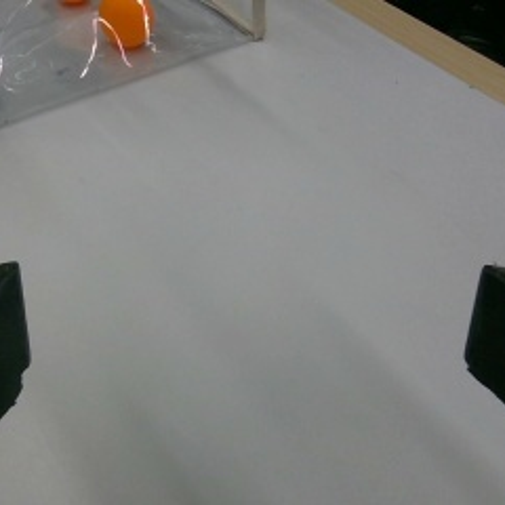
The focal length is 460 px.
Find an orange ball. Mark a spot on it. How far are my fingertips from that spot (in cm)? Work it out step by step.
Where the fingertips would meet: at (243, 286), depth ≈ 11.2 cm
Orange ball: at (135, 22), depth ≈ 34.3 cm
Forward = object depth - fingertip depth = 34.3 - 11.2 = 23.1 cm
Right of the fingertips ≈ -6.2 cm
Down from the fingertips ≈ -18.3 cm
Distance = √(forward² + right² + down²) = √(23.1² + (-6.2)² + (-18.3)²) = 30.1 cm
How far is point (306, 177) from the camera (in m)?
0.276
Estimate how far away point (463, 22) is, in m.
1.739
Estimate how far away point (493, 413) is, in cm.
19.5
